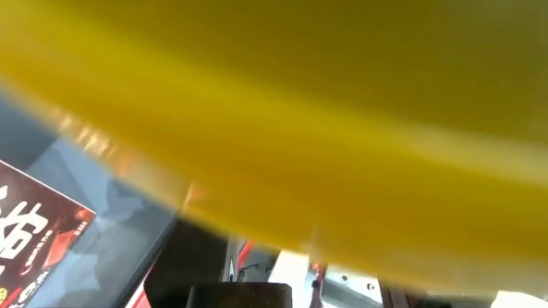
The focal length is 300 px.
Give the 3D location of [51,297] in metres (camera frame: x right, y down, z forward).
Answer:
(-0.155, 0.100, 0.213)

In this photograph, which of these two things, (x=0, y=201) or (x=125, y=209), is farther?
(x=125, y=209)

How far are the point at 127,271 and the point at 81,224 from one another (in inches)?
1.90

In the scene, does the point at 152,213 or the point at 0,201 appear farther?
the point at 152,213

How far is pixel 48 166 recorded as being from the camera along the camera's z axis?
9.87 inches

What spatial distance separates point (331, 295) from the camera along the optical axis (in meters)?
0.368

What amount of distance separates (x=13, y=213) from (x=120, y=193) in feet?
0.294

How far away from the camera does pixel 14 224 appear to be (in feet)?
0.541

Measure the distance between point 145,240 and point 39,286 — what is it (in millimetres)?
72

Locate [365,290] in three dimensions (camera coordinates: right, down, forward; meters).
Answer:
(0.114, 0.170, 0.378)

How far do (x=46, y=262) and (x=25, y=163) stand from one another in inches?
3.66

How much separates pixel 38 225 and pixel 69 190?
2.70 inches

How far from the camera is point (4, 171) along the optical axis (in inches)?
5.78

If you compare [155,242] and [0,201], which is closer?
[0,201]

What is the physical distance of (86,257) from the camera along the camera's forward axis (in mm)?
227

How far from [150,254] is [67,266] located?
0.184ft

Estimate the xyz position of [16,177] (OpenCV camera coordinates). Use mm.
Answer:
(-131, 12, 154)

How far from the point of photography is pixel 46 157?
25.4cm

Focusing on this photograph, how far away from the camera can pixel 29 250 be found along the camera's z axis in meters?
0.185

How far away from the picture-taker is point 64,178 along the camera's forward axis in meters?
0.249

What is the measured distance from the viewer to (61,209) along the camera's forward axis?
0.197 meters
